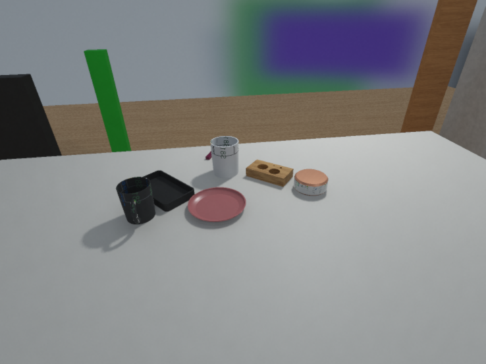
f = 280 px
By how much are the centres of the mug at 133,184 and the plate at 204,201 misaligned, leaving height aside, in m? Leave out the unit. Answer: 0.175
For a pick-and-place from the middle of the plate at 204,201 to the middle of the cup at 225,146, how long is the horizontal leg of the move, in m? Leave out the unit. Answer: 0.172
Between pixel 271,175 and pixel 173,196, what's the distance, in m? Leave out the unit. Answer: 0.258
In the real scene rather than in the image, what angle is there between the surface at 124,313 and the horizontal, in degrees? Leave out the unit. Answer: 0
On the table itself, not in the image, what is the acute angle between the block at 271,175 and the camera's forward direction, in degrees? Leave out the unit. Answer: 58
